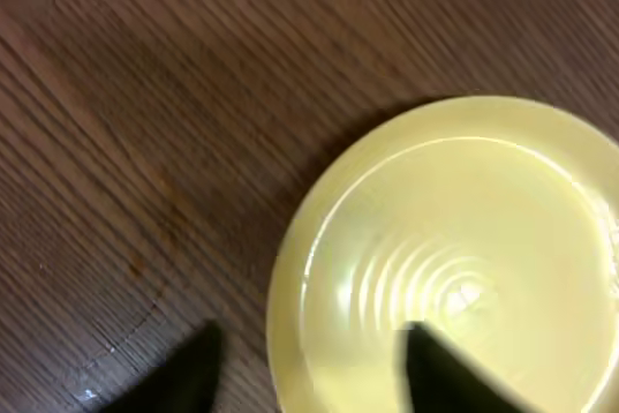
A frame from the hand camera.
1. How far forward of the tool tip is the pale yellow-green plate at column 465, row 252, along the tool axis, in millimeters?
Looks like 64 mm.
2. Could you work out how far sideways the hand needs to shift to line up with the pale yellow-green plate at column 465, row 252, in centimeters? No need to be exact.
Around 6 cm right.
